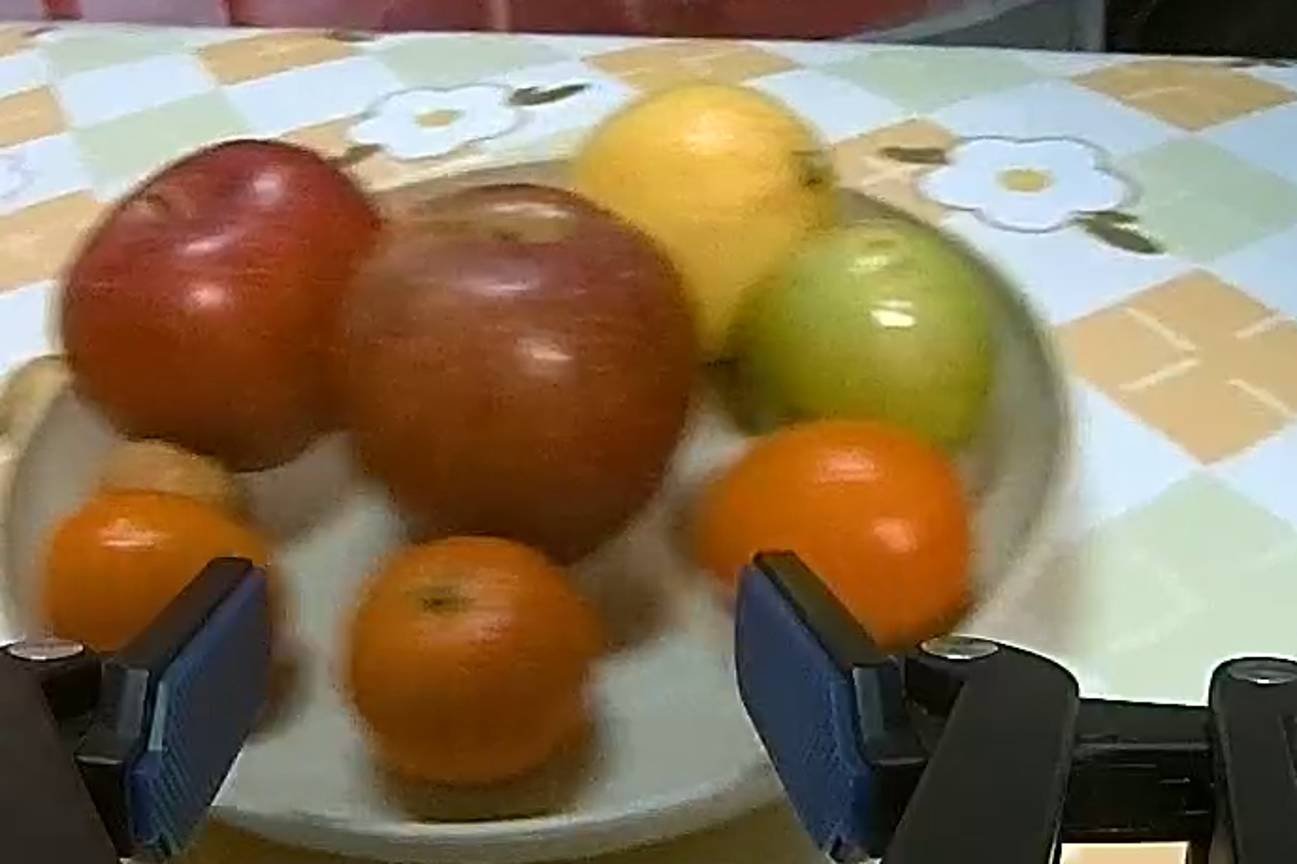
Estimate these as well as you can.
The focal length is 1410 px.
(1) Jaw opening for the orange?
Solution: 3.8 cm.
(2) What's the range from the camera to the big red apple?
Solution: 20.9 cm.
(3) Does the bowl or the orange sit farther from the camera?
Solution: The bowl.
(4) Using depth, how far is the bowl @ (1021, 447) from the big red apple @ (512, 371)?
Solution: 9.1 cm.
